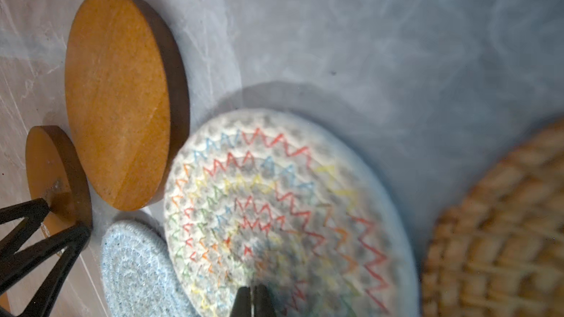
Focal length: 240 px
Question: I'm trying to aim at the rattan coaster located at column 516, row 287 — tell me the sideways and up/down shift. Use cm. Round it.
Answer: Needs 6 cm right and 4 cm up to point at the rattan coaster located at column 516, row 287.

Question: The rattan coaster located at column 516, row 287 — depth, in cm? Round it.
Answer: The camera is 5 cm from the rattan coaster located at column 516, row 287.

